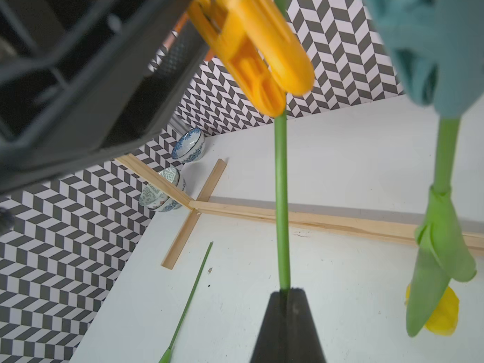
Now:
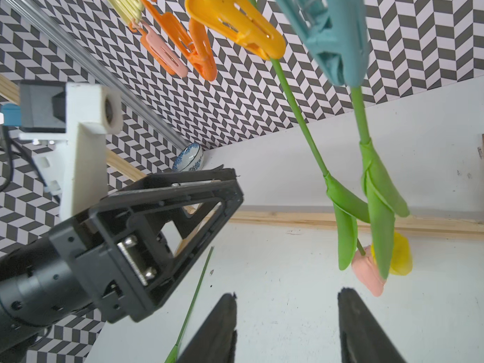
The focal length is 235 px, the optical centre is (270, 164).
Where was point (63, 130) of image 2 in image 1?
moved
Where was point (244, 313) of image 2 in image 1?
[245, 321]
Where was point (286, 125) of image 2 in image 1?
[295, 114]
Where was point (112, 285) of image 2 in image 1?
moved
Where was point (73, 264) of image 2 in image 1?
moved
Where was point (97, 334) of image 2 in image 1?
[88, 325]
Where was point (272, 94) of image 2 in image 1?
hidden
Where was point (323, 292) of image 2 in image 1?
[334, 307]
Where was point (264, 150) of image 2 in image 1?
[271, 142]
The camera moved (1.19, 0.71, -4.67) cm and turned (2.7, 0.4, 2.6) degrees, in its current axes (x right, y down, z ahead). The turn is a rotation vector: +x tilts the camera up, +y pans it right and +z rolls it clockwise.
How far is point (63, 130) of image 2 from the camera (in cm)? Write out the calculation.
Match in image 1: it moved, so can't triangulate
Estimated depth ~ 15.6 cm
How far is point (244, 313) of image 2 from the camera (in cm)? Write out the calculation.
Match in image 1: (245, 321)
Lens distortion: small, but non-square pixels can throw off triangulation
Estimated depth ~ 38.4 cm
